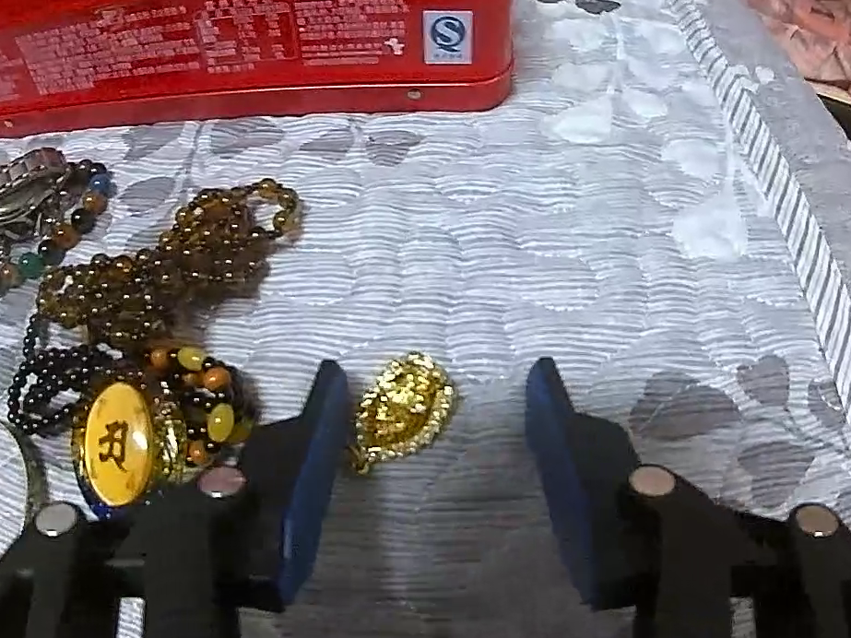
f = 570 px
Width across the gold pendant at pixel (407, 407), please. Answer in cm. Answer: 1.8 cm
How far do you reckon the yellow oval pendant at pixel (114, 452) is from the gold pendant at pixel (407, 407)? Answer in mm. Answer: 67 mm
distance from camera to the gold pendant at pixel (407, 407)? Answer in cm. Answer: 11.9 cm
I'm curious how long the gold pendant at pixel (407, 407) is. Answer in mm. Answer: 29 mm
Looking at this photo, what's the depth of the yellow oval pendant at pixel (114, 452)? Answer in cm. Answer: 10.3 cm
